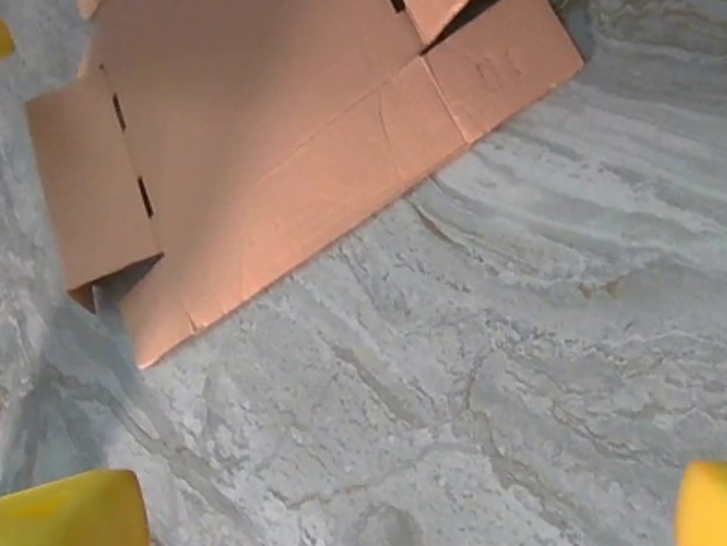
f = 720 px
Need depth of the box at (x=254, y=99) from the camera. (Unit: inches) Answer in JSON.
Answer:
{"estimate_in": 11.4}
Tell me the distance from the camera to pixel (x=481, y=408). (Unit: inches) Answer in JSON.
Answer:
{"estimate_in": 8.8}
Give me the direct distance from pixel (x=711, y=361) to the box at (x=254, y=99). (Unit: inches) Answer in JSON.
Answer:
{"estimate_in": 7.7}
